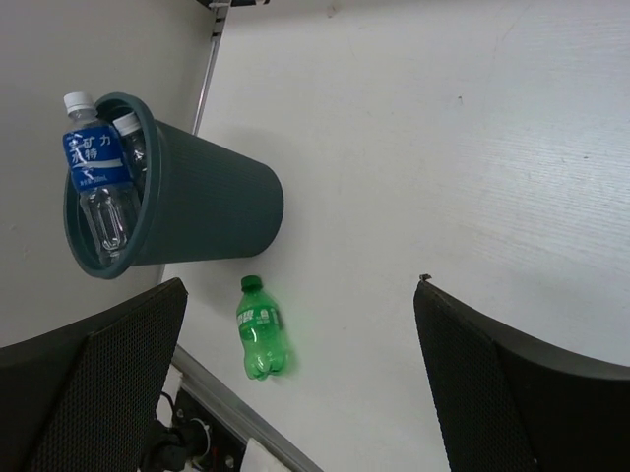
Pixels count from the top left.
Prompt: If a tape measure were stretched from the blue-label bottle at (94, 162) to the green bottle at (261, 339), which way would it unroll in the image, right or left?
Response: Right

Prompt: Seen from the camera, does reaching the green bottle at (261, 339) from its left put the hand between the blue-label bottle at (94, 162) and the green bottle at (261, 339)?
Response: Yes

